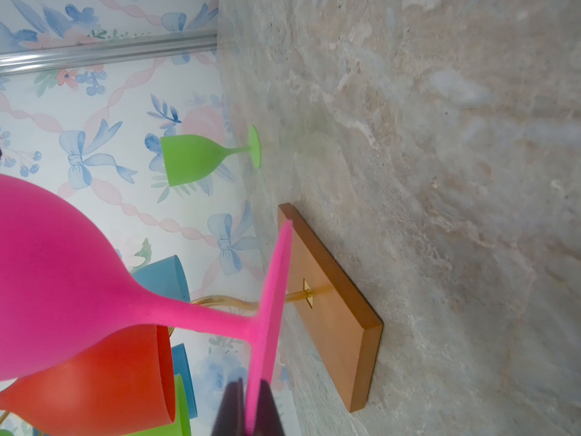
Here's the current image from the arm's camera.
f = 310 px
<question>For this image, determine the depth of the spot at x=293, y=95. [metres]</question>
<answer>0.364 m, roughly.</answer>
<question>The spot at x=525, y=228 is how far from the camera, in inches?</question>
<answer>I'd estimate 6.0 in.</answer>
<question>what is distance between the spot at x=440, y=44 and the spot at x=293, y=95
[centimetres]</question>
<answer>roughly 20.9 cm</answer>
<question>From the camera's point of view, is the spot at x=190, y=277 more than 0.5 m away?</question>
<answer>yes</answer>
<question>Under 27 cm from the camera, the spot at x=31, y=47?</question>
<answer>no</answer>
